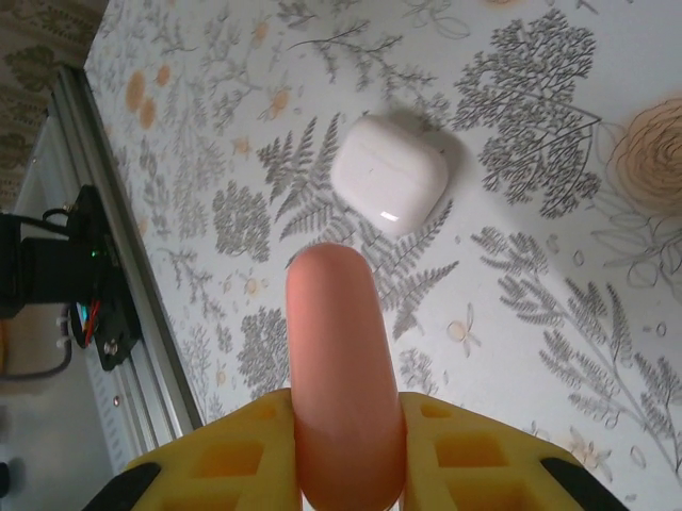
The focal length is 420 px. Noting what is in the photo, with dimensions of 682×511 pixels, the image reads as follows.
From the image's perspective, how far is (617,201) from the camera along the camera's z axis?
5.85 inches

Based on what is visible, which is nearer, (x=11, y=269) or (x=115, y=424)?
(x=11, y=269)

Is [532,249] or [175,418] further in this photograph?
[175,418]

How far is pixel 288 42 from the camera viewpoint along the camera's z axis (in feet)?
0.870

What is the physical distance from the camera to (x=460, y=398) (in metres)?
0.182

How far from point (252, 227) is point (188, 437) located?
216 millimetres

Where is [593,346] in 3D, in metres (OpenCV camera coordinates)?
(0.091, 0.034, 0.151)

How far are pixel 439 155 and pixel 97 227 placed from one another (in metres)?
0.383

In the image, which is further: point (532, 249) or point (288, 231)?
point (288, 231)

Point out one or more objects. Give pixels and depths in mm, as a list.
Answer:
- closed white charging case (388, 174): 186 mm
- closed coral charging case (343, 372): 77 mm

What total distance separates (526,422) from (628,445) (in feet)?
0.110

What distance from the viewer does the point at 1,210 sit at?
651 mm

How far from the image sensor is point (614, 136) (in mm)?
150

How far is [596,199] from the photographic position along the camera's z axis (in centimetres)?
15.3

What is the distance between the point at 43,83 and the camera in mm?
549

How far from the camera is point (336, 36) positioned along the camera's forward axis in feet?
0.785

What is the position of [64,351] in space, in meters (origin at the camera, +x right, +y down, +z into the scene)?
(-0.317, 0.110, 0.466)

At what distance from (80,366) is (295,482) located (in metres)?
0.485
